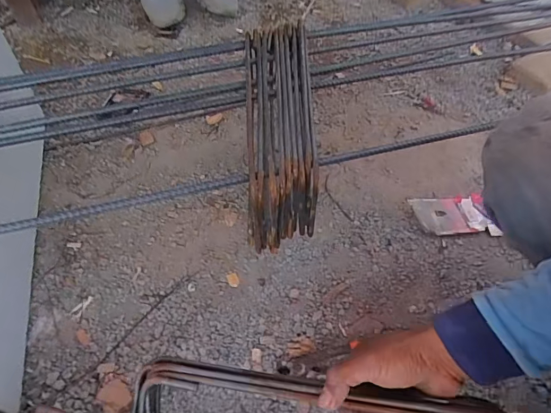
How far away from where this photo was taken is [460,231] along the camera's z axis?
2.134 feet

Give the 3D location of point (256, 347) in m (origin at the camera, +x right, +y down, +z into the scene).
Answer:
(-0.025, 0.184, 0.536)

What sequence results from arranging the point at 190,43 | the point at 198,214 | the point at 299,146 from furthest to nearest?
the point at 190,43, the point at 198,214, the point at 299,146

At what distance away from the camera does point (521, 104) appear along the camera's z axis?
86.3 cm

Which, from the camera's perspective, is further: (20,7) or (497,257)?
(20,7)

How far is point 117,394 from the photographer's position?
495 millimetres

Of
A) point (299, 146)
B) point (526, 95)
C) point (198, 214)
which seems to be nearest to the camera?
point (299, 146)

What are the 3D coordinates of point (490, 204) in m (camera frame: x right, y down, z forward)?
(0.228, -0.003, 0.439)

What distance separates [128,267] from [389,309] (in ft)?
1.272

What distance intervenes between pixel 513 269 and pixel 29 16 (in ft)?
4.219

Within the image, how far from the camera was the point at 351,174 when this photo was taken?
28.89 inches

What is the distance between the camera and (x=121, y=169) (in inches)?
30.01

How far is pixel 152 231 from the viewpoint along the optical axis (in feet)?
2.200

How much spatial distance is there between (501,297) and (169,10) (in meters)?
1.110

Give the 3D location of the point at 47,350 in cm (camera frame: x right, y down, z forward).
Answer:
(-29.6, 18.6, 53.7)

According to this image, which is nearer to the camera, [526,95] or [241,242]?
[241,242]

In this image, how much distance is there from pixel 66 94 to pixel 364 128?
0.530 metres

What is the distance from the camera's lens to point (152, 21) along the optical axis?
1.166 metres

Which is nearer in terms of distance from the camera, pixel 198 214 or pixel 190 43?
pixel 198 214

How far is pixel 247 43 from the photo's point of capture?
650mm

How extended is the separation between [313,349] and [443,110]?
0.581 meters

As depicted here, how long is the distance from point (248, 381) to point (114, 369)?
23.0 cm

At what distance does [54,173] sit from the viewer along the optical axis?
0.755 m
